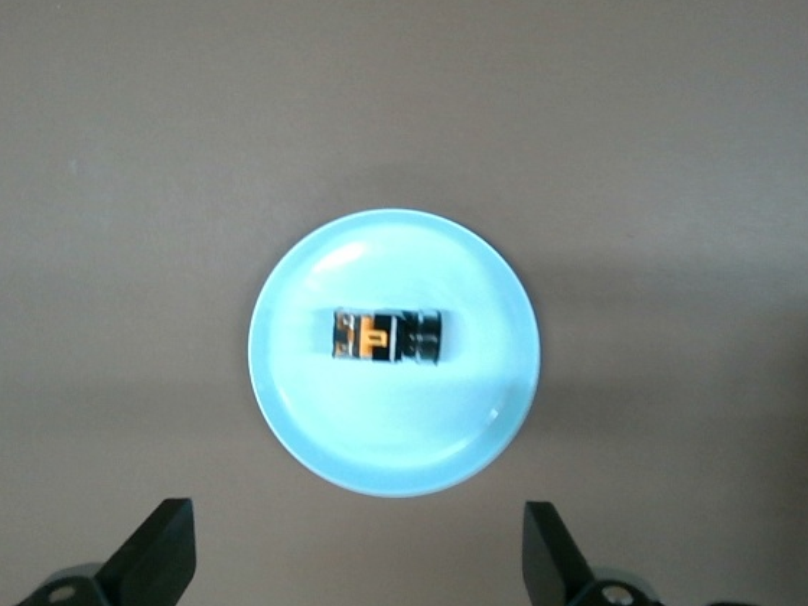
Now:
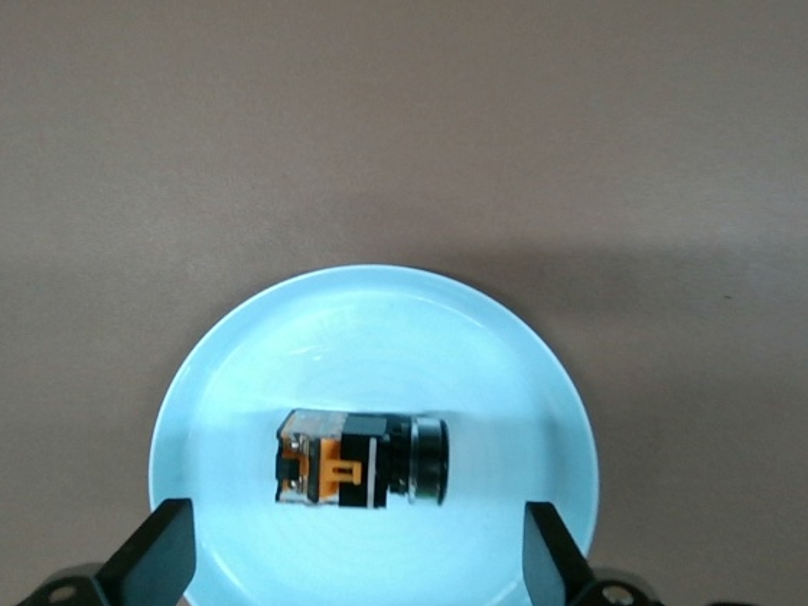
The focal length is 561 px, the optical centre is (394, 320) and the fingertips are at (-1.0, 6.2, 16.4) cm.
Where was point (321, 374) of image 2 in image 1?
[360, 282]
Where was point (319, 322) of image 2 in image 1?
[360, 247]
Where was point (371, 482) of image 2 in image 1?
[392, 345]
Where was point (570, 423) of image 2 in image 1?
[522, 316]
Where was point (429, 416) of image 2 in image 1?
[430, 310]
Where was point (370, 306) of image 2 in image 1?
[393, 237]
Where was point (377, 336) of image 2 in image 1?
[398, 258]
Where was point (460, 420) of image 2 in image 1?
[452, 316]
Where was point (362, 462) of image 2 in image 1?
[386, 331]
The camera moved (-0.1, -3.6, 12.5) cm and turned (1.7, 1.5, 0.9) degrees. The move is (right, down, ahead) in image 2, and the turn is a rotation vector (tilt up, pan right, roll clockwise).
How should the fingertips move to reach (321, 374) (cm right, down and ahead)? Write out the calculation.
Same point in image 1: (360, 282)
Lens distortion: small
Without the rotation = (360, 282) rotated by (-1.7, -1.5, -0.9) degrees = (345, 299)
Shift in y = 299 - 374 = -75 px
Pixels from centre = 299 - 320 = -21 px
Depth = (focal length × move down - pixels from centre × move ahead) / shift = (561 × (-3.6) - (-21) × 12.5) / (-75) = (-2019.6 - (-262.5)) / (-75) = -1757.1 / (-75) = 23.4 cm
Right of the camera = (x - centre x) × depth / focal length = (321 - 394) × 23.4 / 561 = -3.0 cm
Down from the camera = (y - centre y) × depth / focal length = (374 - 320) × 23.4 / 561 = 2.3 cm
From the fingertips = (right, down, depth) - fingertips = (-3.0, 2.3, 23.4) - (-1.0, 6.2, 16.4) = (-2.0, -3.9, 7.0) cm
Between the fingers? no
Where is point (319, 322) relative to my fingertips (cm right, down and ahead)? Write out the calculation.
Same point in image 1: (360, 247)
Lens distortion: small
Without the rotation = (360, 247) rotated by (-1.7, -1.5, -0.9) degrees = (344, 264)
Shift in y = 264 - 322 = -58 px
Pixels from centre = 264 - 320 = -56 px
Depth = (focal length × move down - pixels from centre × move ahead) / shift = (561 × (-3.6) - (-56) × 12.5) / (-58) = (-2019.6 - (-700)) / (-58) = -1319.6 / (-58) = 22.8 cm
Right of the camera = (x - centre x) × depth / focal length = (319 - 394) × 22.8 / 561 = -3.0 cm
Down from the camera = (y - centre y) × depth / focal length = (322 - 320) × 22.8 / 561 = 0.1 cm
From the fingertips = (right, down, depth) - fingertips = (-3.0, 0.1, 22.8) - (-1.0, 6.2, 16.4) = (-2.0, -6.1, 6.4) cm
Between the fingers? no
